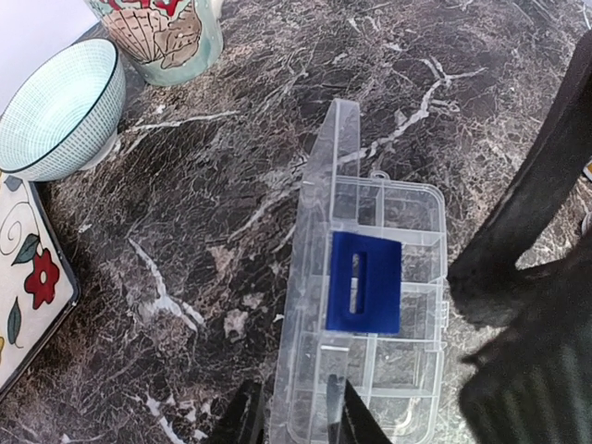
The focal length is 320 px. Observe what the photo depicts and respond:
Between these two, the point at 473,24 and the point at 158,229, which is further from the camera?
the point at 473,24

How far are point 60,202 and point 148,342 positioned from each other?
129 mm

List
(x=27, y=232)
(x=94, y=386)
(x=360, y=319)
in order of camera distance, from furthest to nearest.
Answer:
(x=27, y=232)
(x=94, y=386)
(x=360, y=319)

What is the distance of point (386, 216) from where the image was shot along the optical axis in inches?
6.41

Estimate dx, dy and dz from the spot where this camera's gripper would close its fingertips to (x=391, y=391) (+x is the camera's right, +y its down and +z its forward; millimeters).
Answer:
(47, 26, 38)

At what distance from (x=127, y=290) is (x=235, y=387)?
0.269ft

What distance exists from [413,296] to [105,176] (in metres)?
0.21

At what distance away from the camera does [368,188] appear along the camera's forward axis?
0.549ft

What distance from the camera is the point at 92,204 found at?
0.19m

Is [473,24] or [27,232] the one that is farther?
[473,24]

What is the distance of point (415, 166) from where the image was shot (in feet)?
0.57

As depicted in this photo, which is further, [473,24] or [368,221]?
[473,24]

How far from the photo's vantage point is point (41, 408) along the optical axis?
140 millimetres

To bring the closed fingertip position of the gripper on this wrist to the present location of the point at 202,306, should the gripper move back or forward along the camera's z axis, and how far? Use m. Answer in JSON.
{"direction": "forward", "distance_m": 0.065}

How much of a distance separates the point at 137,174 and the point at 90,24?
0.29m

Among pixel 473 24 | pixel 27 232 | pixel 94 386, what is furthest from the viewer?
pixel 473 24

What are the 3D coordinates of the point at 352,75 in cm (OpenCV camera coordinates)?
(4.5, -10.3, 20.2)

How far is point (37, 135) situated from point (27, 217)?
63mm

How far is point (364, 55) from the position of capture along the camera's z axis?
0.687 feet

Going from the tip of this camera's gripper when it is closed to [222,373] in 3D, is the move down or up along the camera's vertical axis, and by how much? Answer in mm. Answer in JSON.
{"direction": "down", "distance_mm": 21}

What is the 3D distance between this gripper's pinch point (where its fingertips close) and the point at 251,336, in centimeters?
6.1

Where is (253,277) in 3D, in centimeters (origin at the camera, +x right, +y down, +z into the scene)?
(-1.7, 2.7, 16.0)

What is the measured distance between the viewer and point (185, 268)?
0.542 ft

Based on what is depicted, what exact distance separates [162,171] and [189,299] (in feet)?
0.28

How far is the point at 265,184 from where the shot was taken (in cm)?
17.8

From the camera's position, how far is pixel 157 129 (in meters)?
0.20

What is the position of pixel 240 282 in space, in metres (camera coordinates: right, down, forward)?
(-0.024, 0.030, 0.160)
